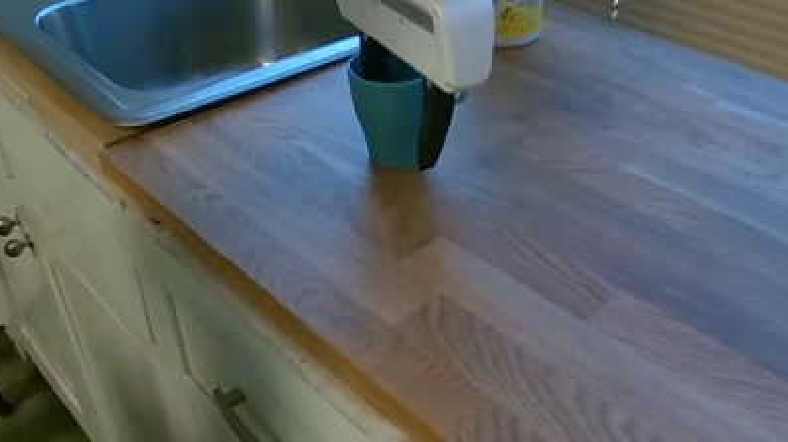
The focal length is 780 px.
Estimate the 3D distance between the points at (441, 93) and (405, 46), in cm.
4.8
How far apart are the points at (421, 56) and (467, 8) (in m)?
0.06
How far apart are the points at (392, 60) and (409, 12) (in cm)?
10.2
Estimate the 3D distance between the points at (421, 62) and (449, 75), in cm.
4.2
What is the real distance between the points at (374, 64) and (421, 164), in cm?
10.5
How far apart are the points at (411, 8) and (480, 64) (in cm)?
7.5
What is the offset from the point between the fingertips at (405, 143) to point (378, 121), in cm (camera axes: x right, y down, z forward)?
-2.7, -2.1, 2.3
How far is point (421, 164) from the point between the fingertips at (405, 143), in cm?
4.8
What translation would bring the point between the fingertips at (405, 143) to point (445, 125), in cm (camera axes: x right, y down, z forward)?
3.6, -1.4, -5.8
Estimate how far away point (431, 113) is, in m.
0.64
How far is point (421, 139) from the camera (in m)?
0.66
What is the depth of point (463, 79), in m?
0.58
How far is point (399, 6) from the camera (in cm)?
62.6
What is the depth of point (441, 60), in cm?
58.4
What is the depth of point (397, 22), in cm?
63.0
